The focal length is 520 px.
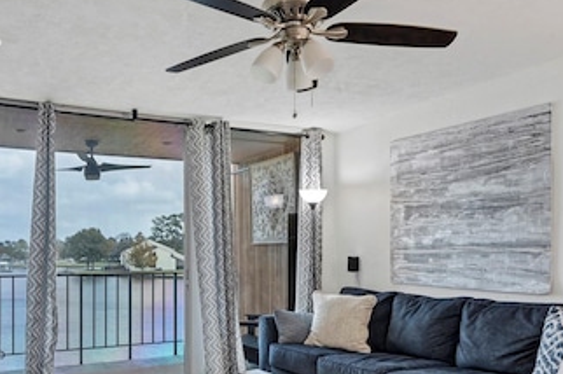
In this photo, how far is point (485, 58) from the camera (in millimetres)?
3618

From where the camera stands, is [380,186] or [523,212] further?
[380,186]

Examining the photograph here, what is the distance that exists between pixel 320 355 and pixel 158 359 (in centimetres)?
220

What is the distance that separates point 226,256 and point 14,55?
2349 millimetres

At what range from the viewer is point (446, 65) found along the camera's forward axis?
3.69 meters

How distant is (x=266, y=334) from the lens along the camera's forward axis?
4.42m

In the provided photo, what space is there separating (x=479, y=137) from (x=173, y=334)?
3485mm

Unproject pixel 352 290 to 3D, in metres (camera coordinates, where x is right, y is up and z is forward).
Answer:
(0.61, -0.95, 4.79)

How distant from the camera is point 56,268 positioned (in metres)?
3.85

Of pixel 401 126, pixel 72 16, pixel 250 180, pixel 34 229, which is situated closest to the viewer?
pixel 72 16

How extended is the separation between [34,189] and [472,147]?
10.7ft

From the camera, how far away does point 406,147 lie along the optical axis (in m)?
4.69

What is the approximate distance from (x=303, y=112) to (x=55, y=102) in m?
2.07

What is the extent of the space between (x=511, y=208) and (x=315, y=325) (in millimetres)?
1620

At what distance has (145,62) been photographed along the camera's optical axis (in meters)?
3.26

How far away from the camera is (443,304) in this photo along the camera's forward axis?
12.9 ft

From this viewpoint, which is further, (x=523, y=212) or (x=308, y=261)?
(x=308, y=261)

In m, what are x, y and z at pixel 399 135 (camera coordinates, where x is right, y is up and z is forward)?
(0.97, 0.42, 4.79)

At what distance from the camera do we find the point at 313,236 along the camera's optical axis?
16.7 ft

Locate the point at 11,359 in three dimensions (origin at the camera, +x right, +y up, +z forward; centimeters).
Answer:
(-240, -153, 421)

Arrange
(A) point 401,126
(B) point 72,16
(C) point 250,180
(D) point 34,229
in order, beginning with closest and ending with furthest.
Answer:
(B) point 72,16 < (D) point 34,229 < (A) point 401,126 < (C) point 250,180

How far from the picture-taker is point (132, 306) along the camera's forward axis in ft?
17.0

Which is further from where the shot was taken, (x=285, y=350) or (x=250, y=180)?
(x=250, y=180)
